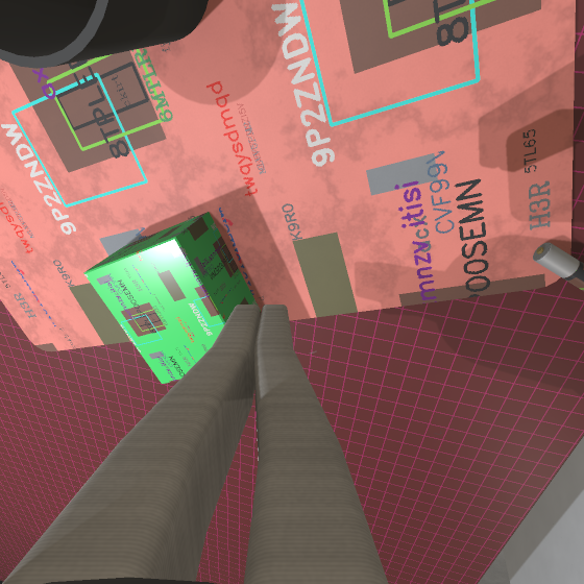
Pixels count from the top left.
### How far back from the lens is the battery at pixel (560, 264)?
Looking through the camera, the battery at pixel (560, 264) is about 18.1 centimeters away.

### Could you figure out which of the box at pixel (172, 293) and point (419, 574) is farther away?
Comparing point (419, 574) and the box at pixel (172, 293), the more distant object is point (419, 574).

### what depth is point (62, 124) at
The distance from the camera to point (62, 124) is 21.6 centimeters.

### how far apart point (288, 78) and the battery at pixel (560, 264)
The direct distance between point (288, 78) and the battery at pixel (560, 264) works out to 15.4 centimeters.

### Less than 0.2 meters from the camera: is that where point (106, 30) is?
Yes

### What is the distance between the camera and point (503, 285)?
From the lens, point (503, 285) is about 20.3 centimeters away.

